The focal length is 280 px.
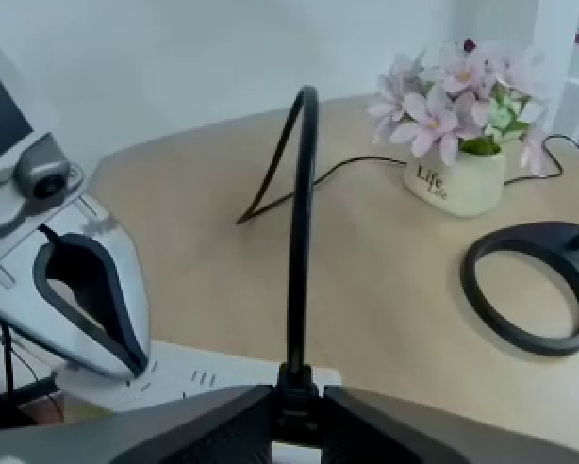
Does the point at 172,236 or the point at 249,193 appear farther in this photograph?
the point at 249,193

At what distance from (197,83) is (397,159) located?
47.1cm

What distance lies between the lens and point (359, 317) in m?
0.219

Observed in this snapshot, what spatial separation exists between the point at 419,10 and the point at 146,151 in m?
0.906

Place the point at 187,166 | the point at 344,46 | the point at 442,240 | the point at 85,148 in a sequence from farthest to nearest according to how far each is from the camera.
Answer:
the point at 344,46
the point at 85,148
the point at 187,166
the point at 442,240

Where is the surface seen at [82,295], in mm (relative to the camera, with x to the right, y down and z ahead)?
(-139, 41, 164)

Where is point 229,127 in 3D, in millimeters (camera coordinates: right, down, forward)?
(-138, -240, 630)

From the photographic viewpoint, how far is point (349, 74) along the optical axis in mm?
764

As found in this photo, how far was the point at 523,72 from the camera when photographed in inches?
7.84

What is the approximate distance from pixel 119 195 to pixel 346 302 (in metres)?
0.398

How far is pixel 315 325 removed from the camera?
0.715 ft

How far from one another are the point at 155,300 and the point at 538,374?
331mm

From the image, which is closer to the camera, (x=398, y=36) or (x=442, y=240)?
(x=442, y=240)

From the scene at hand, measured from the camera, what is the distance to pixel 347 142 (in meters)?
0.504

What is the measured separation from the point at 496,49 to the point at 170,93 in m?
0.610

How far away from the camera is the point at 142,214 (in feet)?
1.234

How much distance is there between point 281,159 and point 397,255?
0.266 metres

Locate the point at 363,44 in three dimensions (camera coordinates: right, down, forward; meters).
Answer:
(0.207, -0.541, 0.727)

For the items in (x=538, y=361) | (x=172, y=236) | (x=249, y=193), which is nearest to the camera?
(x=538, y=361)

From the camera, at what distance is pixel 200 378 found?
15.9cm

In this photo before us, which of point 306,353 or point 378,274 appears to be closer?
point 306,353

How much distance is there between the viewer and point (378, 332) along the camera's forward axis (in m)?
0.206

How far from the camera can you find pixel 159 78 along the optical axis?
1.823 feet
